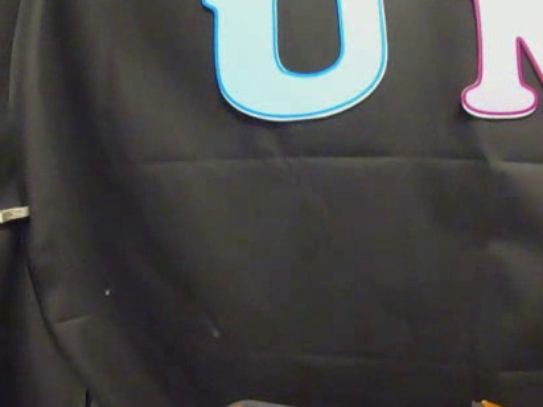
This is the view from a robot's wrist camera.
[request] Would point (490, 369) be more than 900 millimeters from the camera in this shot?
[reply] no
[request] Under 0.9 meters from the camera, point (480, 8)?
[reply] yes
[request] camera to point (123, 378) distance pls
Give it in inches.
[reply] The depth is 31.1 inches.
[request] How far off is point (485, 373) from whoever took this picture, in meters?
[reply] Close to 0.537 meters.
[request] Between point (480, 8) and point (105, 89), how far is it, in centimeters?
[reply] Around 61.9 centimeters.
